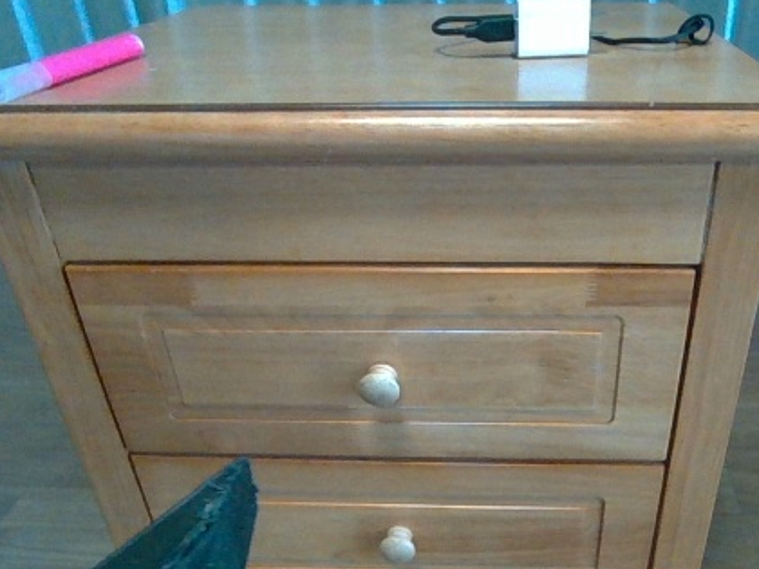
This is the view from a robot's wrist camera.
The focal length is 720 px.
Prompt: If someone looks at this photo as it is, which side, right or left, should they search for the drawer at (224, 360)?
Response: Left

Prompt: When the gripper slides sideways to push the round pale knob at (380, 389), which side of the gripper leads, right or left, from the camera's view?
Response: Left

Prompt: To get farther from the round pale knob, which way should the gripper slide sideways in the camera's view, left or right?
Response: Right

